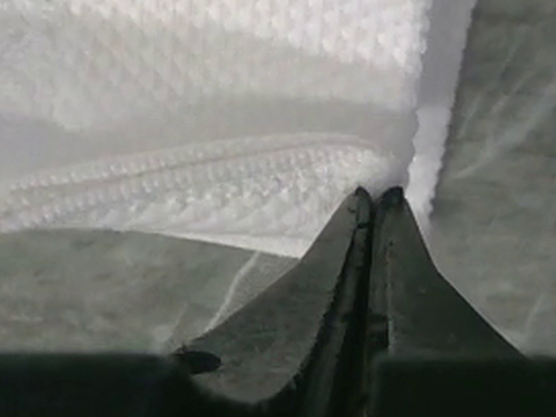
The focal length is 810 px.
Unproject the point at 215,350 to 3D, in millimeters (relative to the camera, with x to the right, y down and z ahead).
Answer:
(-6, 14, 82)

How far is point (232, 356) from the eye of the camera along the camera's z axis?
0.260 ft

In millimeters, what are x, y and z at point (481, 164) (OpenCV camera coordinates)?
(51, -11, 199)

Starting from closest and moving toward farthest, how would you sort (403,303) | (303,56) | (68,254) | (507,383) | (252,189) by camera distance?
1. (507,383)
2. (403,303)
3. (303,56)
4. (252,189)
5. (68,254)

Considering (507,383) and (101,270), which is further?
(101,270)

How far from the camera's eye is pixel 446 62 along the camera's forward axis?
17.6 cm

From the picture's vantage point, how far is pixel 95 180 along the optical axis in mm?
212

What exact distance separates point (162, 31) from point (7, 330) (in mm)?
134

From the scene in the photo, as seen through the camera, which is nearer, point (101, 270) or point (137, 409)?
point (137, 409)

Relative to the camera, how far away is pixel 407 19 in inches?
6.57

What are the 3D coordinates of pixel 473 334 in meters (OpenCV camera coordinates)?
(0.020, 0.013, 0.083)

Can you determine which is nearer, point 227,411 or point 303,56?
point 227,411

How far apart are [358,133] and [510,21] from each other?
0.044 metres

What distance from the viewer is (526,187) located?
7.99 inches

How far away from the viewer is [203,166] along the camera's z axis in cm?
20.2

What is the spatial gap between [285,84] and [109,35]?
0.131 feet

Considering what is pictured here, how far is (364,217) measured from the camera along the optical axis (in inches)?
5.10

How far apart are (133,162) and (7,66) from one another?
0.036m

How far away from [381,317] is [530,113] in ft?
0.366

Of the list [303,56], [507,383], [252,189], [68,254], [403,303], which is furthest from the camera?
[68,254]

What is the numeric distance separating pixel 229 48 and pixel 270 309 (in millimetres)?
98

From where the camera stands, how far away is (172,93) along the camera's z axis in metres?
0.190

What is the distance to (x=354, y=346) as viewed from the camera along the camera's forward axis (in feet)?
0.287
